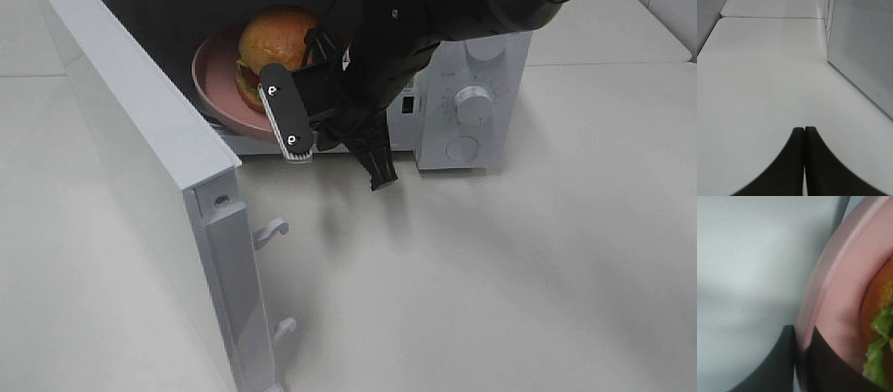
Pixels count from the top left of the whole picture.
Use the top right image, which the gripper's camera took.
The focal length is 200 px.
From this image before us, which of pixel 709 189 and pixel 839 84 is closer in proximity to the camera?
pixel 709 189

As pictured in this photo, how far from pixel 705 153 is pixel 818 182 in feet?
1.20

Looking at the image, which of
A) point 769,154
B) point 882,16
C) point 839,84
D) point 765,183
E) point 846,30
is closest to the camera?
point 765,183

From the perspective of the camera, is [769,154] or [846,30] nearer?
[769,154]

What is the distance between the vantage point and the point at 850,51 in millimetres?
441

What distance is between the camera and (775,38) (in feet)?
2.05

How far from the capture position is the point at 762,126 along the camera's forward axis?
16.38 inches

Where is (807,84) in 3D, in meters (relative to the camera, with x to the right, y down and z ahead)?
(0.030, -0.033, 0.492)

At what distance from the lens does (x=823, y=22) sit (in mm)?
683

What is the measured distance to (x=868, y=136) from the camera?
39.7cm

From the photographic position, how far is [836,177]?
0.07 m

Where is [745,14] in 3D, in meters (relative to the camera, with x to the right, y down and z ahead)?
(-0.178, -0.299, 0.725)

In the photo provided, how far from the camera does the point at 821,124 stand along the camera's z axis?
416mm

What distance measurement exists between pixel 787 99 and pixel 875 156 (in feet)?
0.71

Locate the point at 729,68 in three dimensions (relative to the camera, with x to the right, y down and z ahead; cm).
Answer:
(-17.1, -7.8, 53.6)

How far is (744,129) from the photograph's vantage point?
1.354 feet

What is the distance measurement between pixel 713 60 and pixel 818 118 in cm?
33.6

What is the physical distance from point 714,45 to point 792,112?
34.1cm

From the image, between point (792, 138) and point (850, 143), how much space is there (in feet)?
1.02

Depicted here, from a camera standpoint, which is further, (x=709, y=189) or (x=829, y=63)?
(x=829, y=63)

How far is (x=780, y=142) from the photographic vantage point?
390 millimetres

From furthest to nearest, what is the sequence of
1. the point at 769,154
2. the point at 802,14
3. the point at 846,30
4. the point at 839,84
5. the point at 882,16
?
the point at 802,14
the point at 839,84
the point at 846,30
the point at 769,154
the point at 882,16

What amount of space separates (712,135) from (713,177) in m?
0.08
